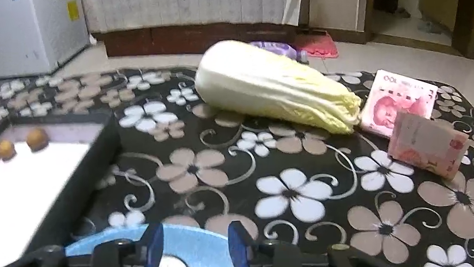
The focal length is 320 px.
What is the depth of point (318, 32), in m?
1.89
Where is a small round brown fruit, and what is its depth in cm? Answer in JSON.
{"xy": [36, 139], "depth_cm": 36.6}
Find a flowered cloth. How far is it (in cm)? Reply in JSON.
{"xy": [191, 163], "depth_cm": 33.7}
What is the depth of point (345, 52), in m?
1.76
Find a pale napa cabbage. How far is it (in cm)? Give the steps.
Pixel: (241, 77)
Edges: (273, 117), (286, 57)
Span in the image = sqrt((286 - 273)^2 + (117 - 57)^2) = 61 px
Real span: about 7.3 cm
Depth = focal length * real span / span in the image = 320 * 7.3 / 61 = 38.3 cm
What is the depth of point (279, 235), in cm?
25.1
